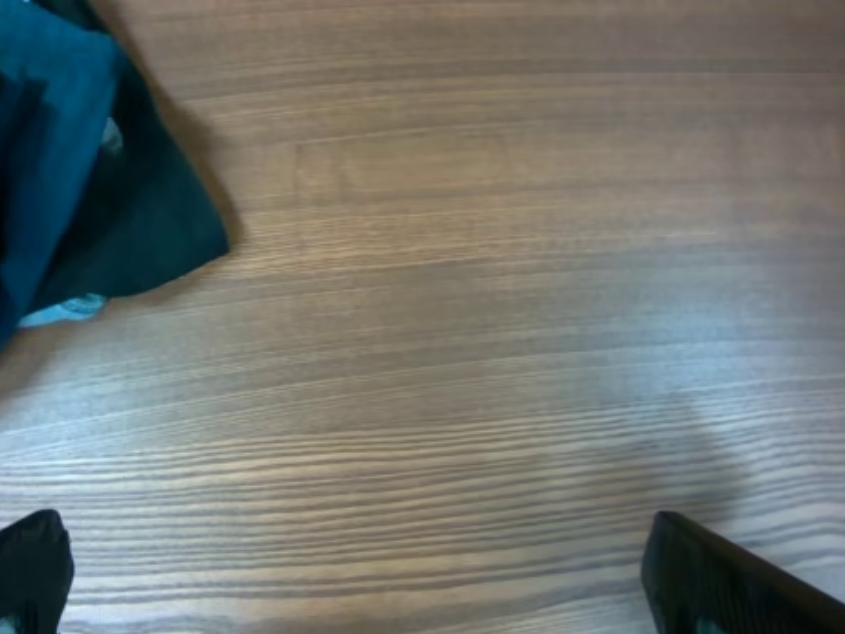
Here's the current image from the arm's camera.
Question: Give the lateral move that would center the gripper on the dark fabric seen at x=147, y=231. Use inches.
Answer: 5.6 inches to the left

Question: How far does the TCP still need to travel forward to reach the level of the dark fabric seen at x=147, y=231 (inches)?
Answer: 12.2 inches

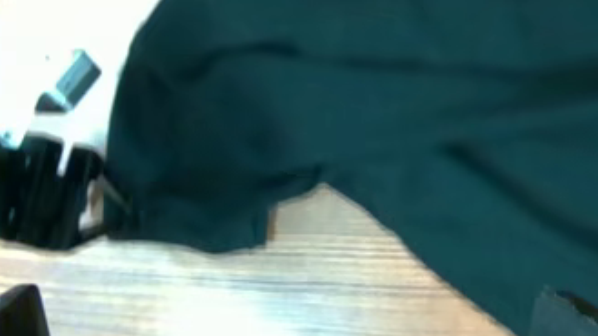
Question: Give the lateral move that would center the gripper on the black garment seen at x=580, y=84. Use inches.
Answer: 6.3 inches to the right

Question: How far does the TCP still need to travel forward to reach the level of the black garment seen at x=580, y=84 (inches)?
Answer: 9.6 inches

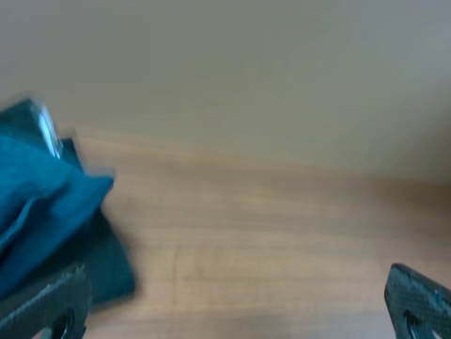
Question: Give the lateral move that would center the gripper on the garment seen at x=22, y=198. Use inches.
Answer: 8.0 inches to the left

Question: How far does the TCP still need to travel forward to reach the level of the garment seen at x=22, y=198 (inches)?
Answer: 6.7 inches

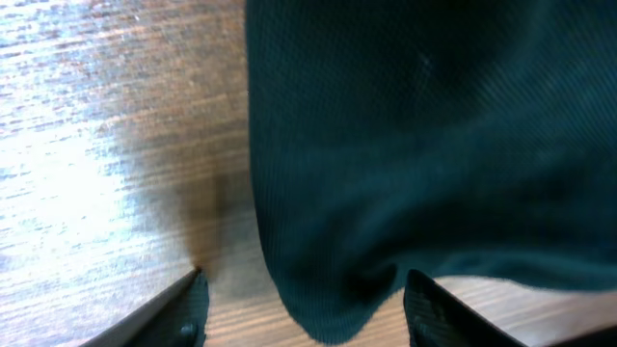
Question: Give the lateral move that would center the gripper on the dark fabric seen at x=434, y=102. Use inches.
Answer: 1.1 inches to the right

